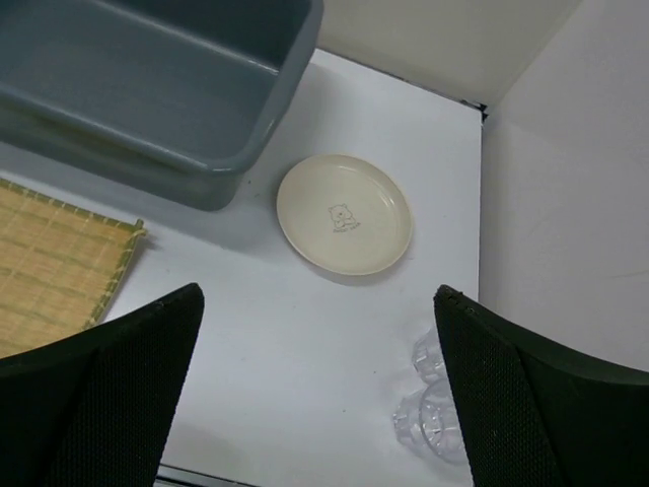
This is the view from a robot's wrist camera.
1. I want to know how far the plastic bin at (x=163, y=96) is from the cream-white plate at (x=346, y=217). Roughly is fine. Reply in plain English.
Approximately 325 mm.
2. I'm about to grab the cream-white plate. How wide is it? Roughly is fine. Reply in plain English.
I'd put it at 201 mm.
